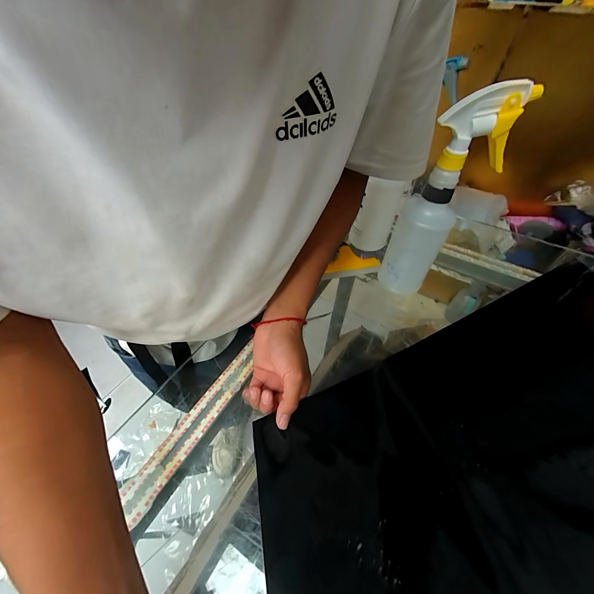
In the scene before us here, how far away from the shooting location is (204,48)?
14.2cm

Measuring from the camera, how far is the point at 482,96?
12.20 inches

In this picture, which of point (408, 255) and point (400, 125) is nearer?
point (400, 125)

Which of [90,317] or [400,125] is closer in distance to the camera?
[90,317]

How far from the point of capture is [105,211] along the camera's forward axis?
180 mm

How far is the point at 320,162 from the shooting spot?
0.235 meters

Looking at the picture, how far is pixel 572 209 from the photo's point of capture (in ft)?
5.169

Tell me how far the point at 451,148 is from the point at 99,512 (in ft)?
1.716

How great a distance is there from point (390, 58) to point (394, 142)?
3.20 inches

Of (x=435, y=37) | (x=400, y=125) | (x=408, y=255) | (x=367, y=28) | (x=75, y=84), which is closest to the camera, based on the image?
(x=75, y=84)

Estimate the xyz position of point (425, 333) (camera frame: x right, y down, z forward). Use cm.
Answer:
(43.5, 12.4, 90.9)

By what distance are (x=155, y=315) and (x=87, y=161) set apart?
14.8 centimetres

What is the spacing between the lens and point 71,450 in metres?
0.216

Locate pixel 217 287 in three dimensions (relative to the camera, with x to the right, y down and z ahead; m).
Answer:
(-0.080, -0.010, 0.270)

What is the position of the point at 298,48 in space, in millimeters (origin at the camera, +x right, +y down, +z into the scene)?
(1, -153, 165)

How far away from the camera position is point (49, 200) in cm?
16.8

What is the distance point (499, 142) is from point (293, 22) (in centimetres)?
31.9

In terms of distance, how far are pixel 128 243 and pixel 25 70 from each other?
0.102 meters

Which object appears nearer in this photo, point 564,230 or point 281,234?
point 281,234

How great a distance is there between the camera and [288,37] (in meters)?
0.158

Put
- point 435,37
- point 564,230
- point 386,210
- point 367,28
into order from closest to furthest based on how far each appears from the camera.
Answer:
1. point 367,28
2. point 435,37
3. point 386,210
4. point 564,230

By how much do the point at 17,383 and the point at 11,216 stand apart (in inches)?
5.16

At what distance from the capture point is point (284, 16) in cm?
15.2
